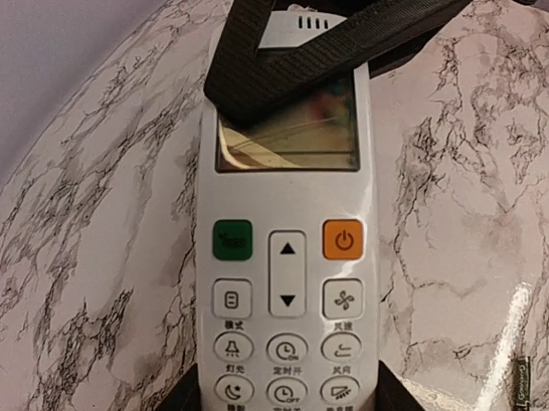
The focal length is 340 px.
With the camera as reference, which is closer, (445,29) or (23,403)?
(23,403)

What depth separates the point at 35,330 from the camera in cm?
27.4

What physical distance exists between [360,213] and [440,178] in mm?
208

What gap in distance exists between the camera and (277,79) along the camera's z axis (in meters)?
0.080

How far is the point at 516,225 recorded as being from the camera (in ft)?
0.717

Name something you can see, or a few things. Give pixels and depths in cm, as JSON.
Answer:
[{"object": "remote control", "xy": [288, 256], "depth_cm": 8.0}]

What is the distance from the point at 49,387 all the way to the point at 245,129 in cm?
32.2

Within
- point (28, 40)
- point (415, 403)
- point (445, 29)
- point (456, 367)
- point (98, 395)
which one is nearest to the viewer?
point (415, 403)

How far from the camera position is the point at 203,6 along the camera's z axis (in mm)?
480

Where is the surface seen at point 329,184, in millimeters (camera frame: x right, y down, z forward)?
(13, -5, 82)

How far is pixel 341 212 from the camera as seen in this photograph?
0.081m

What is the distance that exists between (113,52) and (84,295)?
0.405 m

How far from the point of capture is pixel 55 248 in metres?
0.314

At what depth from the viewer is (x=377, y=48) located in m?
0.078

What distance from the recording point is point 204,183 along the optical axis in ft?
0.281

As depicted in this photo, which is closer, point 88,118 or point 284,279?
point 284,279

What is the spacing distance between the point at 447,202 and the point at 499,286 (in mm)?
77

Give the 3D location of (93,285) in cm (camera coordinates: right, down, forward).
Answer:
(-17.0, 7.5, 28.2)
